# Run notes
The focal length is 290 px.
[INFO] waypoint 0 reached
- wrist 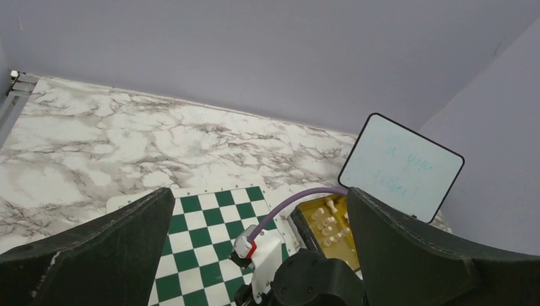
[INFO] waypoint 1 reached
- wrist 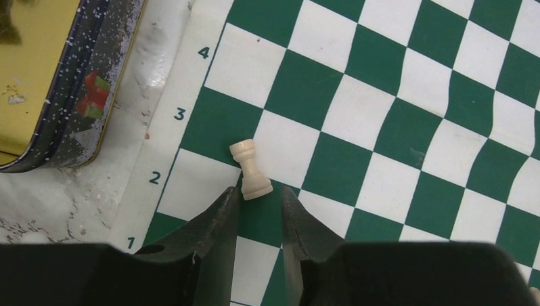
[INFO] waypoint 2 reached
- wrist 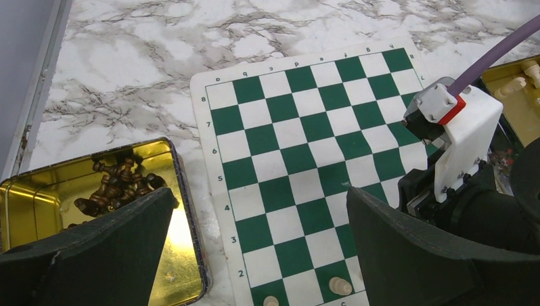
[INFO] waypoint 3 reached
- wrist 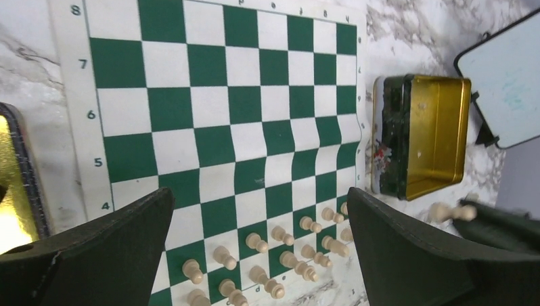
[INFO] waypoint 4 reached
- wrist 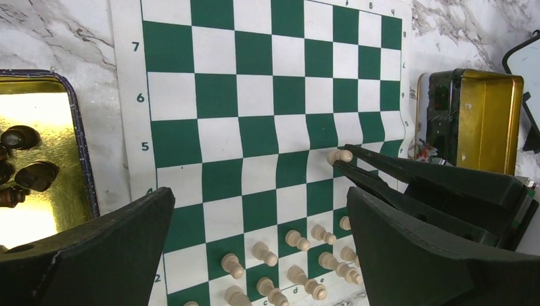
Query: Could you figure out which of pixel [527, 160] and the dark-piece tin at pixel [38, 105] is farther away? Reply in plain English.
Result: Of the two, pixel [527, 160] and the dark-piece tin at pixel [38, 105], the farther is pixel [527, 160].
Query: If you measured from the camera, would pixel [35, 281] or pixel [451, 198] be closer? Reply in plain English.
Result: Between pixel [35, 281] and pixel [451, 198], the one more in the foreground is pixel [35, 281].
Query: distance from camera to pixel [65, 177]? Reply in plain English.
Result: Along the camera's viewing axis, pixel [65, 177] is 8.0 inches out.
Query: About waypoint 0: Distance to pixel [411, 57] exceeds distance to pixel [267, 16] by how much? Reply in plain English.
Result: Relative to the camera, pixel [411, 57] is deeper than pixel [267, 16] by 6.2 inches.
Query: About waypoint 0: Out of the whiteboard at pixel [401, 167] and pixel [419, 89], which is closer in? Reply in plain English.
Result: Comparing the whiteboard at pixel [401, 167] with pixel [419, 89], the nearer to the camera is the whiteboard at pixel [401, 167].
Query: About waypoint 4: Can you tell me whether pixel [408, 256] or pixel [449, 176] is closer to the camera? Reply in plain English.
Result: The nearer to the camera, of pixel [408, 256] and pixel [449, 176], is pixel [408, 256].
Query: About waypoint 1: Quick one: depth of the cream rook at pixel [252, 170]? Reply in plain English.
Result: The range from the camera to the cream rook at pixel [252, 170] is 6.4 inches.
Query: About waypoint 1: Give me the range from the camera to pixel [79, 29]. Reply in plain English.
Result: Pixel [79, 29] lies at roughly 4.2 inches from the camera.
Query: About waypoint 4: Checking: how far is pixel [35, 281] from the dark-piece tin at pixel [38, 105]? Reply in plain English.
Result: The estimated distance from the dark-piece tin at pixel [38, 105] to pixel [35, 281] is 6.8 inches.
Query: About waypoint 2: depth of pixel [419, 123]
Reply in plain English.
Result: The distance from the camera to pixel [419, 123] is 7.8 inches.
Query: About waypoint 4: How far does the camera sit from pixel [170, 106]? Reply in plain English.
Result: Looking through the camera, pixel [170, 106] is about 9.2 inches away.
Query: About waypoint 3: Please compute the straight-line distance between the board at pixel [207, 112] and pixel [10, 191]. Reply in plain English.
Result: Taking depth into account, the board at pixel [207, 112] and pixel [10, 191] are 6.1 inches apart.
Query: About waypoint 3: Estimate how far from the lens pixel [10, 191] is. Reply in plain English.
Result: The camera is separated from pixel [10, 191] by 8.0 inches.
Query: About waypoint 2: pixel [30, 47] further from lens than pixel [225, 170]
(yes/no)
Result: Yes.
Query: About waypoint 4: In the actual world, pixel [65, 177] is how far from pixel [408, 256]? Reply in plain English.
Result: The straight-line distance between pixel [65, 177] and pixel [408, 256] is 8.6 inches.
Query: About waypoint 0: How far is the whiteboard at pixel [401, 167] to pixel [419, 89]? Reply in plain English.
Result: The distance of the whiteboard at pixel [401, 167] from pixel [419, 89] is about 11.8 inches.
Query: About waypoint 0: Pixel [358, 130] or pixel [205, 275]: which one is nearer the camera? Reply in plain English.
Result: Of pixel [358, 130] and pixel [205, 275], the camera is closer to pixel [205, 275].
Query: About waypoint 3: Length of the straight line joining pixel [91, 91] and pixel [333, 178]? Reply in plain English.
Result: Straight-line distance, pixel [91, 91] to pixel [333, 178]: 11.0 inches.
